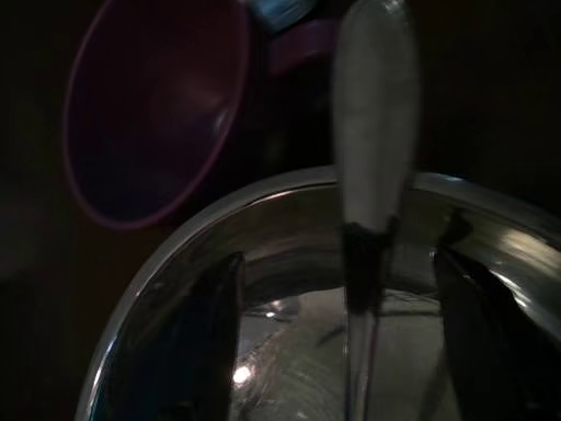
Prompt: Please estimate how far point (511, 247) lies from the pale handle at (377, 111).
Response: 4.0 centimetres.

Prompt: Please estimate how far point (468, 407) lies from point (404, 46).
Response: 7.3 centimetres.

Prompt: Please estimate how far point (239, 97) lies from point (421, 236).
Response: 6.5 centimetres.

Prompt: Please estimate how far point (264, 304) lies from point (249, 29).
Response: 8.4 centimetres.

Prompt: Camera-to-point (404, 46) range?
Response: 9.4 centimetres.

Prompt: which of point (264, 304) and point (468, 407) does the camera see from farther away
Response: Point (264, 304).

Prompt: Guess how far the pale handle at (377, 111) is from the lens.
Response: 9.2 centimetres.

